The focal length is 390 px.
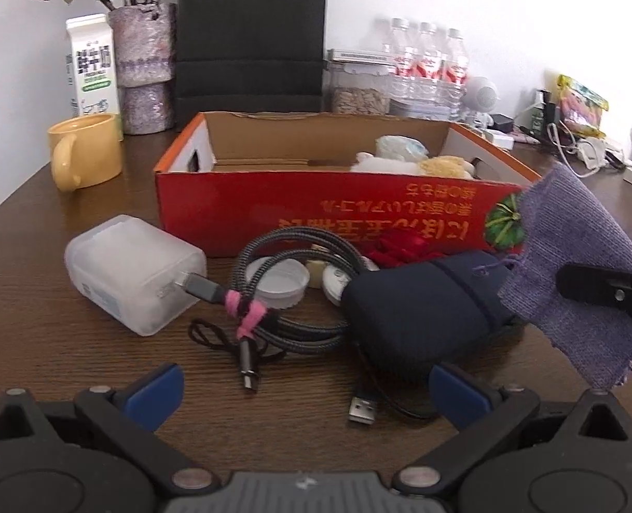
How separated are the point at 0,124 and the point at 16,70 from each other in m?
0.135

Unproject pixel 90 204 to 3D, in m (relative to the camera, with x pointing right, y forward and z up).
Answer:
(-0.248, 0.374, 0.059)

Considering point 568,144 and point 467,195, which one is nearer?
point 467,195

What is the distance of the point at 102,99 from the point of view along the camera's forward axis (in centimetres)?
53.1

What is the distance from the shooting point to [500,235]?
308 millimetres

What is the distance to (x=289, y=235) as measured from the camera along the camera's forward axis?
25.1cm

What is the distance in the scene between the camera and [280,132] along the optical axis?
460 mm

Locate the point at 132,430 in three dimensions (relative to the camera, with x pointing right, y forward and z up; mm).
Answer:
(-39, 70, -37)

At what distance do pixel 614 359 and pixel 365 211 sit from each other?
195 millimetres

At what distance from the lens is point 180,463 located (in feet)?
0.199

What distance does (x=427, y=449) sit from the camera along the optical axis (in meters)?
0.165

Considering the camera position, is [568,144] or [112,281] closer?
[112,281]

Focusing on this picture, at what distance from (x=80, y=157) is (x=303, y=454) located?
0.411 m

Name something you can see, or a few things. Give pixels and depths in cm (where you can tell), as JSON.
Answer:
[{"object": "coiled braided cable", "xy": [279, 282]}, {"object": "seed jar", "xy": [359, 90], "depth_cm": 63.6}, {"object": "yellow mug", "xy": [84, 150], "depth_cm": 38.7}, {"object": "box", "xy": [310, 209], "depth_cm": 27.5}, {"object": "white charger", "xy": [136, 272], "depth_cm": 20.5}, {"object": "dark blue pouch", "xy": [419, 318], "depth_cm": 18.7}]

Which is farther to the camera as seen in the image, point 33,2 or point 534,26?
point 534,26

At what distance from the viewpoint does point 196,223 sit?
27.0 centimetres

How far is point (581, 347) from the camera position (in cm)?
16.4

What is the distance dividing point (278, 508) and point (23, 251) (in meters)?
0.363
